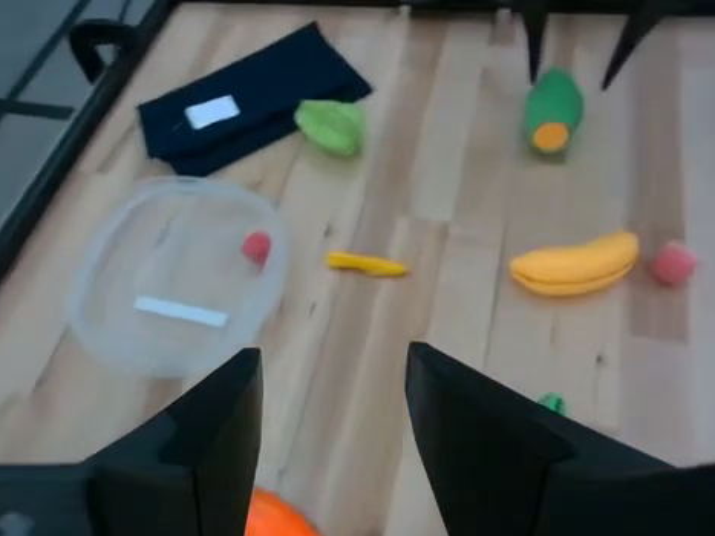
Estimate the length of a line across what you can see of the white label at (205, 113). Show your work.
Real span ≈ 5.3 cm
Opposite edges: (189, 120), (235, 103)
Span in pixels = sqrt((235 - 189)^2 + (120 - 103)^2) = 49 px
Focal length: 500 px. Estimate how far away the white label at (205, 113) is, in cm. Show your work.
Distance from the camera = focal length * real span / span in pixels = 500 * 5.3 / 49 = 54.1 cm
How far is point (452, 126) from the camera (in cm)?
48.4
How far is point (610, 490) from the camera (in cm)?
4.7
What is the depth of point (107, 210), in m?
0.508
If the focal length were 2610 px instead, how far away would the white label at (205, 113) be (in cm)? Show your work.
Distance from the camera = focal length * real span / span in pixels = 2610 * 5.3 / 49 = 282.3 cm
